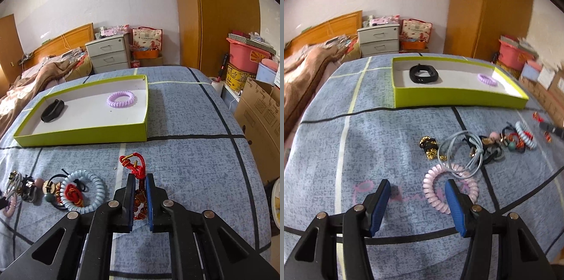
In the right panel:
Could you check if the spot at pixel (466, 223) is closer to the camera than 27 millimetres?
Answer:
no
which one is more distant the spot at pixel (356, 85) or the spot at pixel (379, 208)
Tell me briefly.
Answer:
Probably the spot at pixel (356, 85).
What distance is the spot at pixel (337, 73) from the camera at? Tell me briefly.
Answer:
Maybe 266 millimetres.
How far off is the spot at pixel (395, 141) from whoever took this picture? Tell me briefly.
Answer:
Roughly 149 millimetres from the viewpoint.
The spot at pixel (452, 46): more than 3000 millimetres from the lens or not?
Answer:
no
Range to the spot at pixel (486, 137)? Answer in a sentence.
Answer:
I'd say 158 millimetres.
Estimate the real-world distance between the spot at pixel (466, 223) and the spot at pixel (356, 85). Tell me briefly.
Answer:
Approximately 273 millimetres.
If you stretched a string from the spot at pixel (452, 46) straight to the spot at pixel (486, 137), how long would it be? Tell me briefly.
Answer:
Roughly 1543 millimetres.
